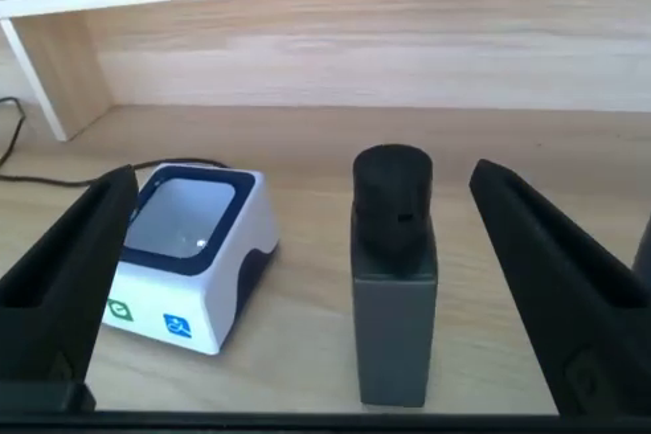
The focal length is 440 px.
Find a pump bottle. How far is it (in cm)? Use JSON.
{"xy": [393, 289], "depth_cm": 16.6}
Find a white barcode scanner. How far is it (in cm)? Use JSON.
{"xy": [184, 256], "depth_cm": 26.9}
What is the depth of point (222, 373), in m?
0.264
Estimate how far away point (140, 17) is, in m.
0.516
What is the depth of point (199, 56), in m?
0.523
